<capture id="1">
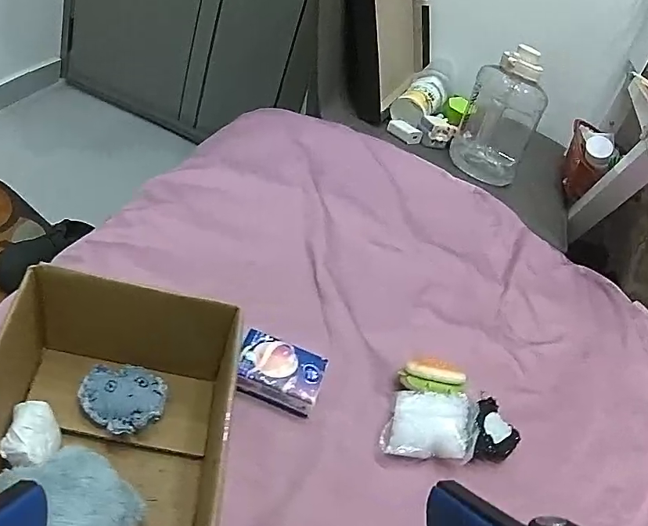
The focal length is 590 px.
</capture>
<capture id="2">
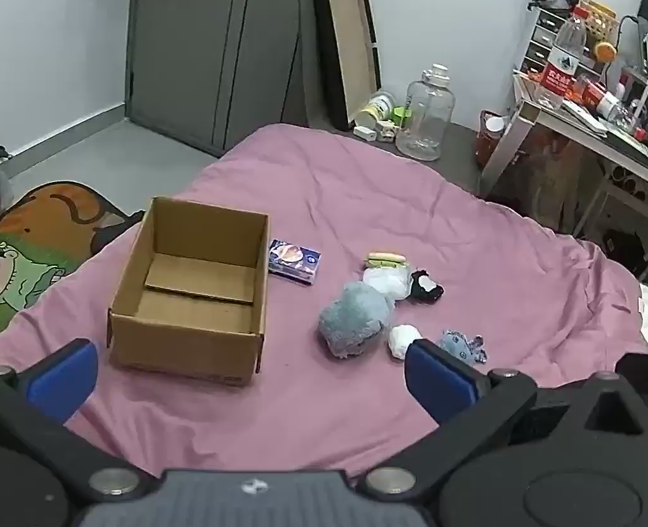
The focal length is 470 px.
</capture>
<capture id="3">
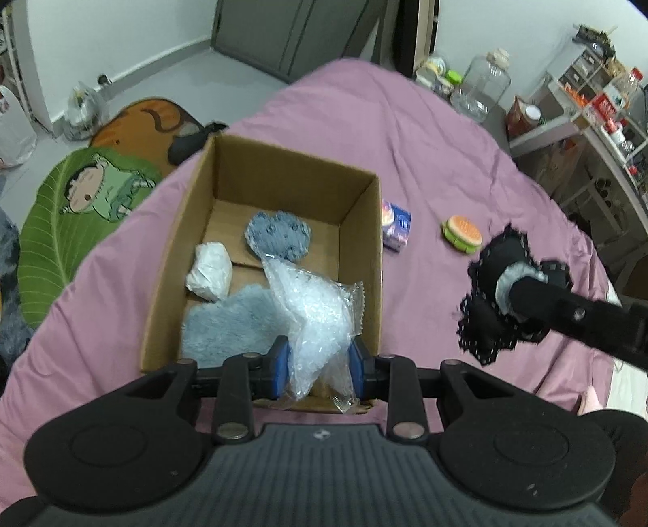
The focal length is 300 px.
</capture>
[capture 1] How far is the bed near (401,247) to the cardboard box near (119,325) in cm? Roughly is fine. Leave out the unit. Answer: 34
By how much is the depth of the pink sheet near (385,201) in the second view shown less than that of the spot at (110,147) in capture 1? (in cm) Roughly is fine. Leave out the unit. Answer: 59
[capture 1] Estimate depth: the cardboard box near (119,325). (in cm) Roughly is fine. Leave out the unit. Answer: 41
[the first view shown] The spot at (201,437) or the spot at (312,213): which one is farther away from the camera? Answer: spot at (312,213)
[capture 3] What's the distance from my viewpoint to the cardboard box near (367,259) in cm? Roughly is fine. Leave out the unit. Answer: 25
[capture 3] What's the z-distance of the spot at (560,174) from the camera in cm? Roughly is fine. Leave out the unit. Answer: 75
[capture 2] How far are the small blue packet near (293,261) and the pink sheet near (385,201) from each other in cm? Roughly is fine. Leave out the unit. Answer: 28
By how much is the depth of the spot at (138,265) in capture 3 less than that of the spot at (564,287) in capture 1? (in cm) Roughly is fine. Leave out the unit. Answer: 45
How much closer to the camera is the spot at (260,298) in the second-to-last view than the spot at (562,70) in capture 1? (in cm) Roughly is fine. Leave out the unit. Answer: 60
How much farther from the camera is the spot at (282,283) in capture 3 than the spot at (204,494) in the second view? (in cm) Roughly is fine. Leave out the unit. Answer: 9
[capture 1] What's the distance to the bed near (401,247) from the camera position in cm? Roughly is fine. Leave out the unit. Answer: 65
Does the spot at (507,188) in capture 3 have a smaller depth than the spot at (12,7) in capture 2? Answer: yep
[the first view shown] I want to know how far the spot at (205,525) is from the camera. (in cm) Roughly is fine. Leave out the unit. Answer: 30
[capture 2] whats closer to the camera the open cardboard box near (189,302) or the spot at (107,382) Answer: spot at (107,382)
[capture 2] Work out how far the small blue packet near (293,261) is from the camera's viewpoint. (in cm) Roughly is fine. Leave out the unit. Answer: 65
